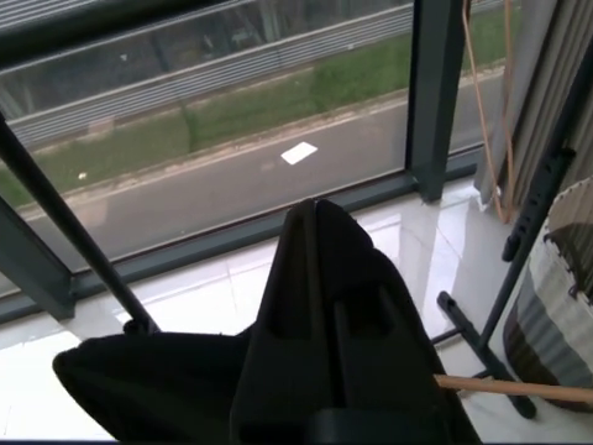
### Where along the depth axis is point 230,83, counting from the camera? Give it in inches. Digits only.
47.7

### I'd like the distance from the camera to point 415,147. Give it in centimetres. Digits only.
157.6

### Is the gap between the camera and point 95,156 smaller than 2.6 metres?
yes

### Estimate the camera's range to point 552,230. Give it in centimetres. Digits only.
107.6

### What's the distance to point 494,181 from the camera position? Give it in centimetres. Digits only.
148.2

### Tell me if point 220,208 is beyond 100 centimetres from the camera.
yes

